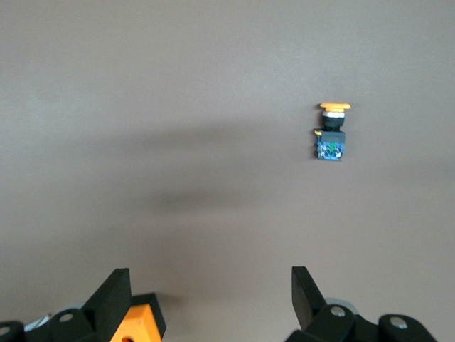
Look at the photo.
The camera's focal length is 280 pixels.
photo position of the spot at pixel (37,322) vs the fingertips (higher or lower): lower
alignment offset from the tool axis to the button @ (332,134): 6.0 in to the right, then 3.4 in up
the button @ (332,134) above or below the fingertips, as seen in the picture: above
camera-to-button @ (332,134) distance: 14.7 in
